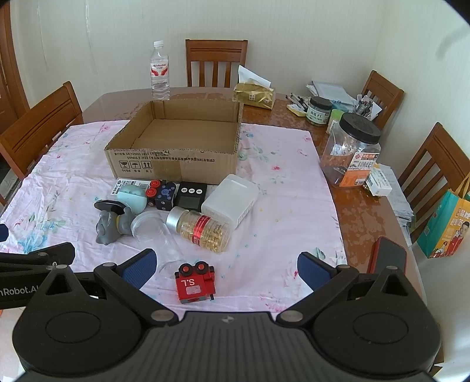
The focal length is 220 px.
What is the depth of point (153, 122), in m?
0.539
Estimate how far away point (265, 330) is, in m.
0.050
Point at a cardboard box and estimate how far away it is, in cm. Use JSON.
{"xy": [173, 140], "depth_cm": 48.3}
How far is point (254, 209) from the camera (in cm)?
37.4
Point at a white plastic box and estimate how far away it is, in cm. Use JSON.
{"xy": [235, 195], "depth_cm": 34.6}
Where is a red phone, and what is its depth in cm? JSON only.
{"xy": [387, 252], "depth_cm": 30.7}
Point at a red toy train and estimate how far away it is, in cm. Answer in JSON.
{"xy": [194, 281], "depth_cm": 25.9}
